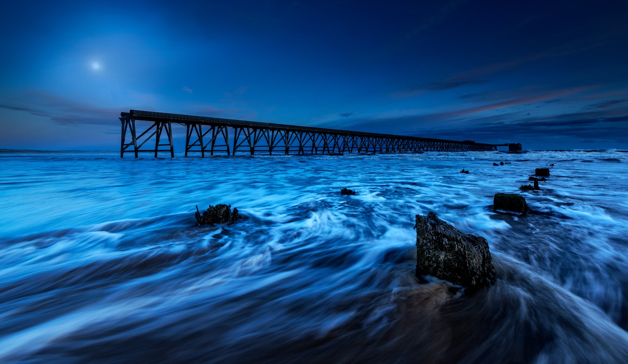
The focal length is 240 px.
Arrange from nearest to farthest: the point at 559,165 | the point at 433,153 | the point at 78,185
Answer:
the point at 78,185 < the point at 559,165 < the point at 433,153

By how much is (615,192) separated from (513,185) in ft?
5.51

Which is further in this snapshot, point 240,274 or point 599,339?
point 240,274

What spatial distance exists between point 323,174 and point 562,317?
31.5ft

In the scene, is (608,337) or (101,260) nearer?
(608,337)

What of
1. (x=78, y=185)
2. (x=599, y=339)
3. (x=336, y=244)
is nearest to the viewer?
(x=599, y=339)

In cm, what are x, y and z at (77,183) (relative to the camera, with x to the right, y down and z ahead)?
(-753, 5, 764)

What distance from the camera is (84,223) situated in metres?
3.54

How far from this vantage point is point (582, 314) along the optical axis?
1.45 meters

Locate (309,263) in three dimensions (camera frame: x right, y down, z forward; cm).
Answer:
(-4, 81, 240)

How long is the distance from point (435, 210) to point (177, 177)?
9068 mm

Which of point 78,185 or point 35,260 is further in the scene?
point 78,185

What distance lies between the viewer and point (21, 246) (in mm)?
2783

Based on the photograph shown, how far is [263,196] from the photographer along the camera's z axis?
5.71 metres

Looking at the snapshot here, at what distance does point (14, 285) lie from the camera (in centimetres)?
198

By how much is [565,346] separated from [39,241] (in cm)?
484

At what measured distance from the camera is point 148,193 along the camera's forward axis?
5.91 meters

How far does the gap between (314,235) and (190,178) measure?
25.1 feet

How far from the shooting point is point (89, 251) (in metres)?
2.64

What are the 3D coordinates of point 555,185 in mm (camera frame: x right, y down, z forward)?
(6201, 80, 6164)

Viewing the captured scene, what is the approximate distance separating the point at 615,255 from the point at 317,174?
8.92m

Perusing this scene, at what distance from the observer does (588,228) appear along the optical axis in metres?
2.93

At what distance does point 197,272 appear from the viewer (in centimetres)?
210
